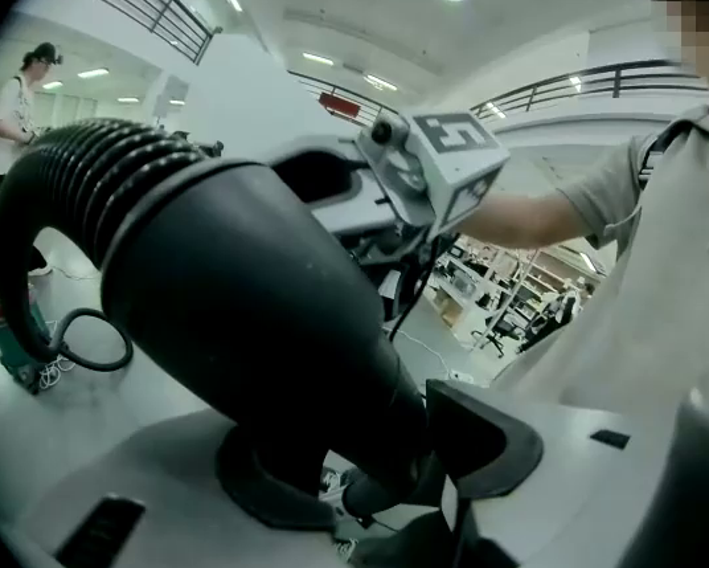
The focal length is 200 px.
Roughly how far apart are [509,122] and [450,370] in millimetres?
3084

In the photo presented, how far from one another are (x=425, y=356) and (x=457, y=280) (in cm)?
156.7

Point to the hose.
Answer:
(246,321)

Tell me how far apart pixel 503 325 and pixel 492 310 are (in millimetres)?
781

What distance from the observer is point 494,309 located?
2307 mm

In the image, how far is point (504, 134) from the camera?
1859 millimetres

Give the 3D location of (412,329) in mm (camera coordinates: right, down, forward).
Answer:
(598, 475, 2006)

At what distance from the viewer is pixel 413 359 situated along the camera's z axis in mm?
1572

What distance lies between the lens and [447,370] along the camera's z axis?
1.560 m

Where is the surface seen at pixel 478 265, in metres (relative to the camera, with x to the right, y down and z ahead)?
(1.640, -0.252, 2.358)

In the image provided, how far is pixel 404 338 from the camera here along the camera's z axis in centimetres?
180.8

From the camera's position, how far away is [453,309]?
2642 millimetres

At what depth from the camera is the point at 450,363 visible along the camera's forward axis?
1.663 meters

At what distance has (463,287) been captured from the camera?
100.70 inches
